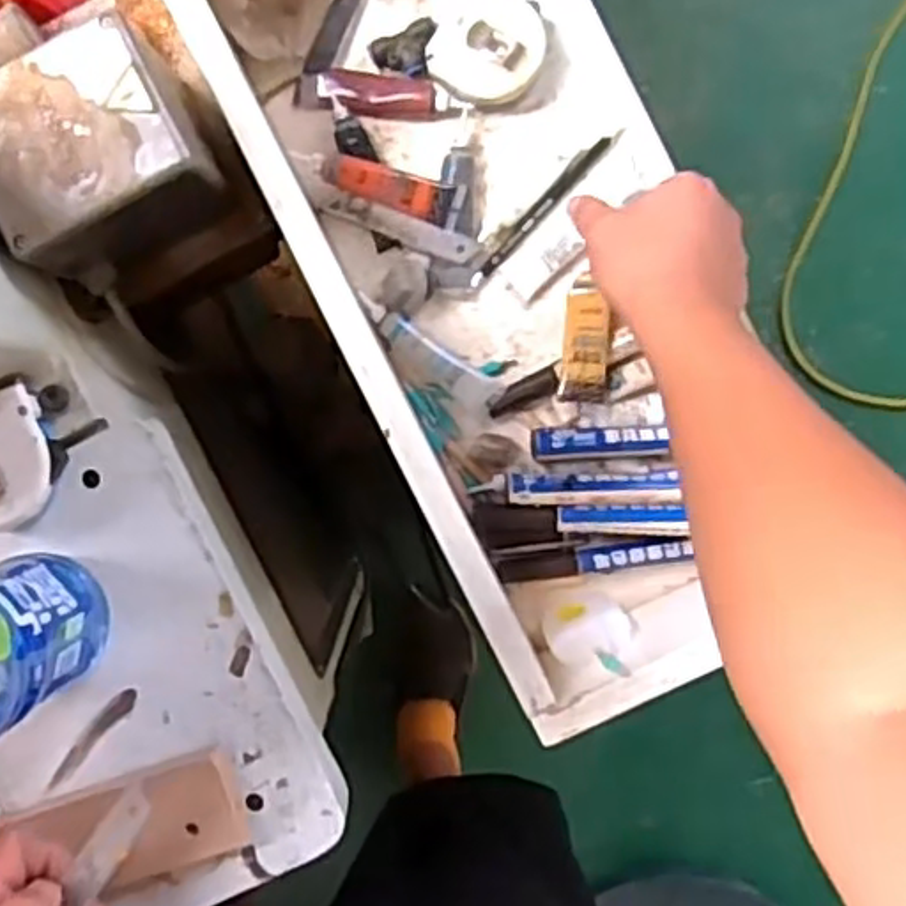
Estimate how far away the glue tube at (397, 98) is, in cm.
64.7
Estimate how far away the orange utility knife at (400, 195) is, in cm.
63.6
